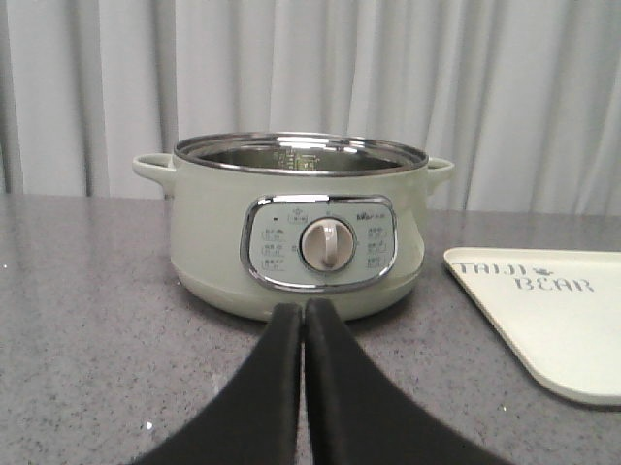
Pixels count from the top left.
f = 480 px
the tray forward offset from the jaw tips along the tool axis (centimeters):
29
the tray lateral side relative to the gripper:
right
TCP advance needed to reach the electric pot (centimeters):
22
